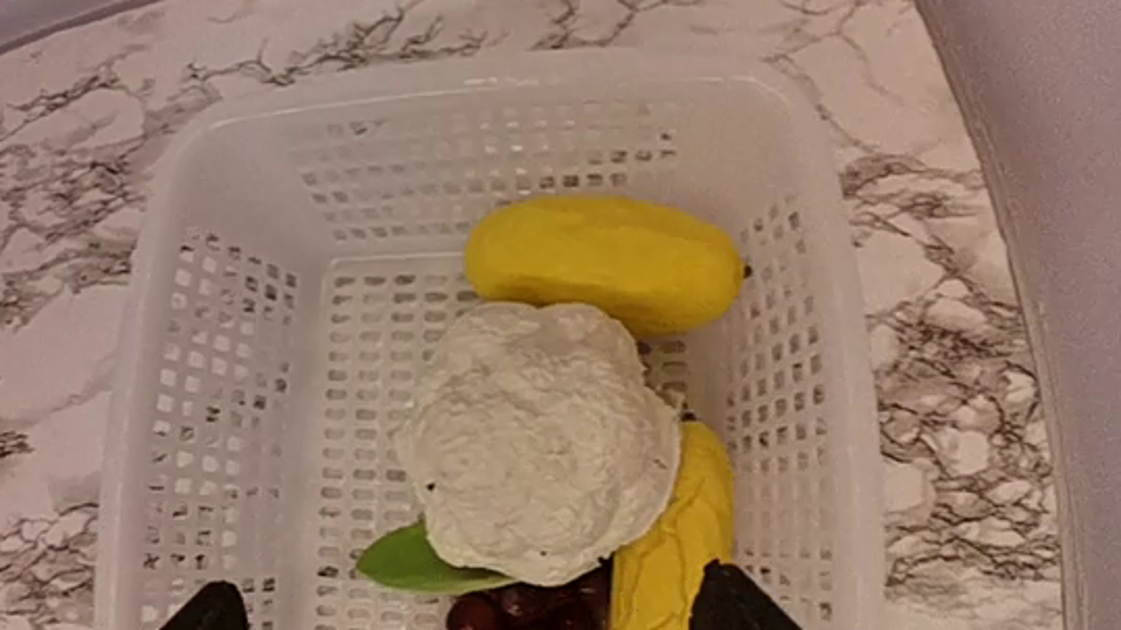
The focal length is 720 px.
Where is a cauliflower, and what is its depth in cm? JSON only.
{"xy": [539, 448], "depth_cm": 22.2}
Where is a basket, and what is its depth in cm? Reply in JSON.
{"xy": [313, 215], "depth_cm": 33.2}
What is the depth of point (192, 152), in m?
0.285
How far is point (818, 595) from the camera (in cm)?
19.5
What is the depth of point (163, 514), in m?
0.249
